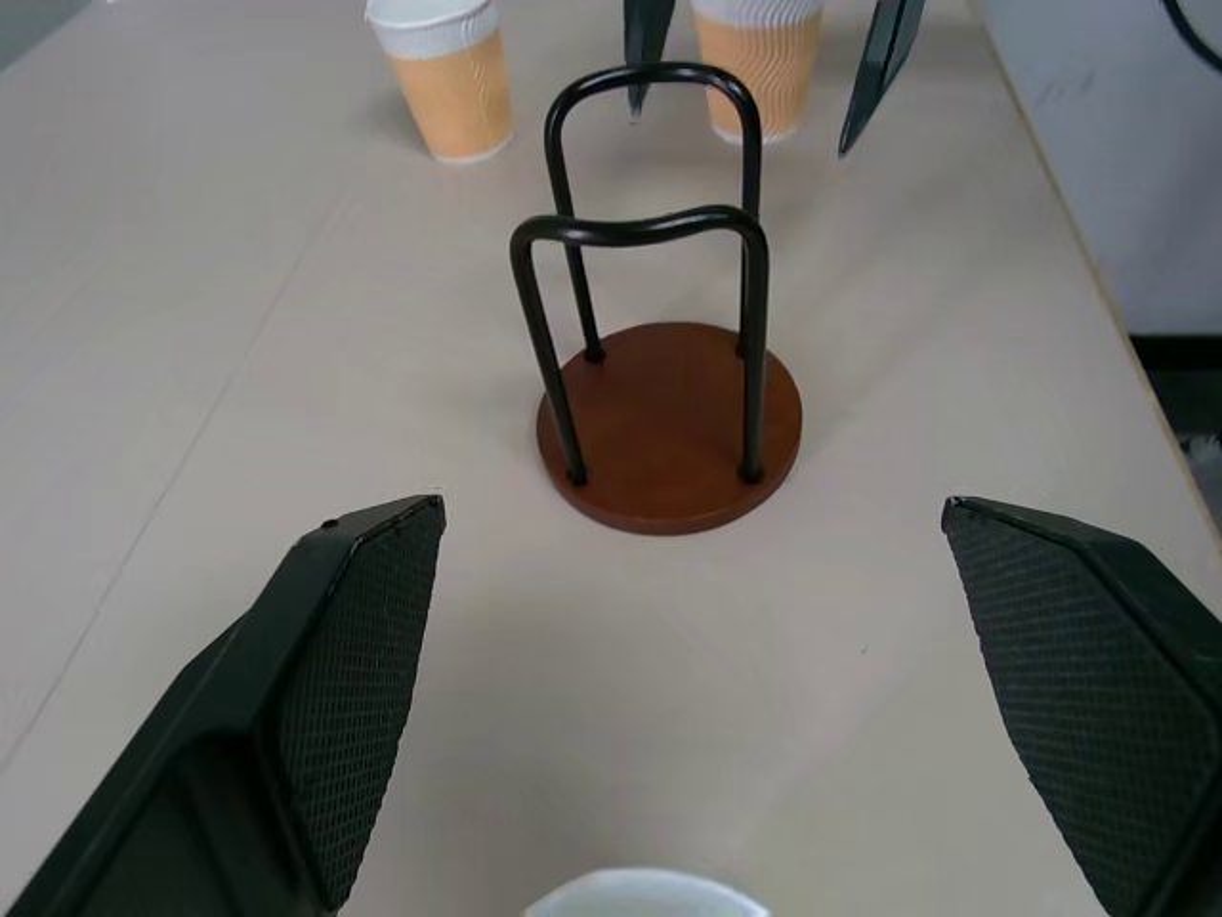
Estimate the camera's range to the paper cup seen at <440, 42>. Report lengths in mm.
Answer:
372 millimeters, roughly.
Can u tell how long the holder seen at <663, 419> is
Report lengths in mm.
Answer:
Around 147 millimeters, longest side.
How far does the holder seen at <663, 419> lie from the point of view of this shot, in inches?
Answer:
11.1 inches.
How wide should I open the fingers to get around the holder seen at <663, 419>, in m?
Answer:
Around 0.065 meters across.
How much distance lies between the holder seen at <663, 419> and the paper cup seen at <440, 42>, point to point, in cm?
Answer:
That's roughly 24.0 centimeters.
